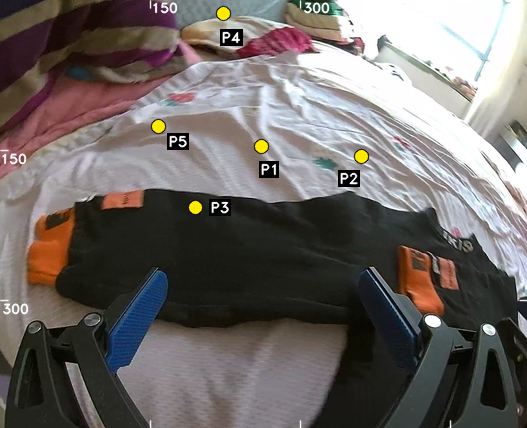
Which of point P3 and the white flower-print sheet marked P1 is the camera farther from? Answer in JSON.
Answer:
{"estimate": "white flower-print sheet marked P1"}
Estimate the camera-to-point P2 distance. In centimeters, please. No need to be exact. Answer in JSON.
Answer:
{"estimate_cm": 38}
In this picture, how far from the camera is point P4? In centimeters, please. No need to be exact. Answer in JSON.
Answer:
{"estimate_cm": 76}
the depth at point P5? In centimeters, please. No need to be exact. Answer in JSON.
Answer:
{"estimate_cm": 29}
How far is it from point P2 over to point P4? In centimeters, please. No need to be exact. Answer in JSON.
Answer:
{"estimate_cm": 95}
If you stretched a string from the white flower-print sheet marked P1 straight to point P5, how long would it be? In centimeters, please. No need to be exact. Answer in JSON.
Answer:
{"estimate_cm": 15}
